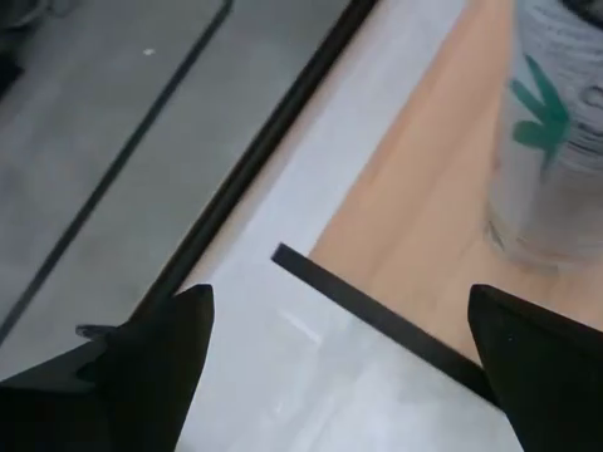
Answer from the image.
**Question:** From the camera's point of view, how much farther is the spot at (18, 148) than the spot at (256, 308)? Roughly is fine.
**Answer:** 163 cm more distance.

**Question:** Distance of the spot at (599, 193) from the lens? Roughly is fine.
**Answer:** About 11 cm from the camera.

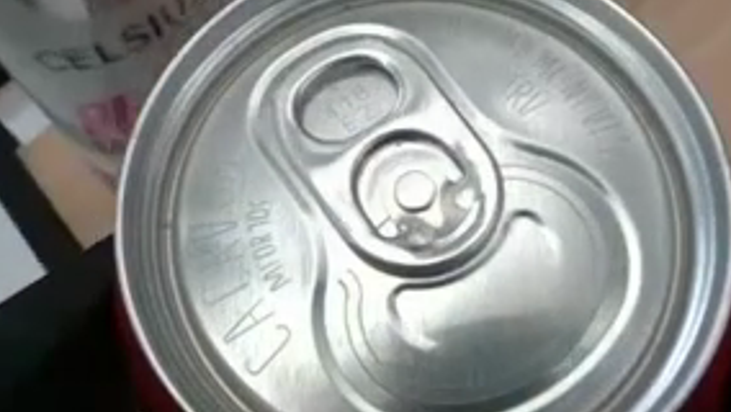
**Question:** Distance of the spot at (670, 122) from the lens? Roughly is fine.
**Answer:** About 8 cm from the camera.

